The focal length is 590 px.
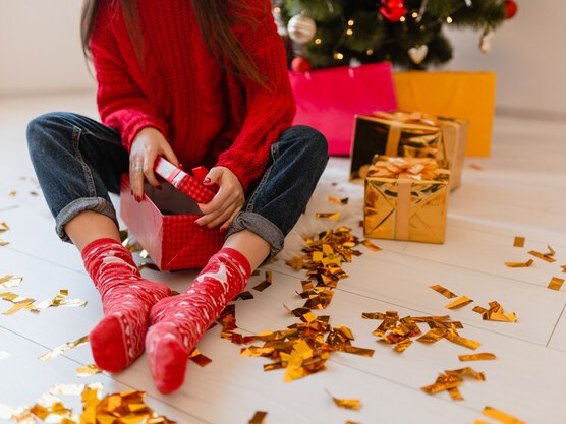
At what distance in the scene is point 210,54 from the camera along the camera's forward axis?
1100 millimetres

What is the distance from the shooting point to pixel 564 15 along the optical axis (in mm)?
2081

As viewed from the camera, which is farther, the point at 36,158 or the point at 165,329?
the point at 36,158

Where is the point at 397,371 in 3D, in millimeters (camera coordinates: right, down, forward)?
(147, 205, 752)

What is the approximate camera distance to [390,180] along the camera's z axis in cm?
110

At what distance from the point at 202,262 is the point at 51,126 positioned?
0.35 m

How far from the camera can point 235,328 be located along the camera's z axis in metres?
0.84

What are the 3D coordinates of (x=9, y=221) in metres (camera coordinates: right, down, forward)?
(-0.57, 0.02, 1.24)

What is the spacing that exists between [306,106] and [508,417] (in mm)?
1143

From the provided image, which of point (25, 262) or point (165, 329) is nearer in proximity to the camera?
point (165, 329)

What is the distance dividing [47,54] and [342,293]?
2.16 meters

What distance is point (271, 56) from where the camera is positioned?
42.5 inches

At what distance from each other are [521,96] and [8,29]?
2.09m

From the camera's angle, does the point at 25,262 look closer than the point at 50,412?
No

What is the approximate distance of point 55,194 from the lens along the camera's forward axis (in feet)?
3.09

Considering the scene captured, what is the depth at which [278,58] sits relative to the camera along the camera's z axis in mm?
1086

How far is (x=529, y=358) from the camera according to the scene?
2.54ft

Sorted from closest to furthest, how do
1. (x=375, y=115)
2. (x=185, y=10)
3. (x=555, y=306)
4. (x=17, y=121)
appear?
(x=555, y=306) → (x=185, y=10) → (x=375, y=115) → (x=17, y=121)

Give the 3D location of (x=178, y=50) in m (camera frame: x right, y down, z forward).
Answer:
(-0.19, -0.30, 1.10)

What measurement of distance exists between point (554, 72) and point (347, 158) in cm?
101

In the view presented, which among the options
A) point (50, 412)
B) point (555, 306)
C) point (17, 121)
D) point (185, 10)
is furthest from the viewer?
point (17, 121)

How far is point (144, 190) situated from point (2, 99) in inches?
69.3

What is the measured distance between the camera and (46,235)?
3.83ft
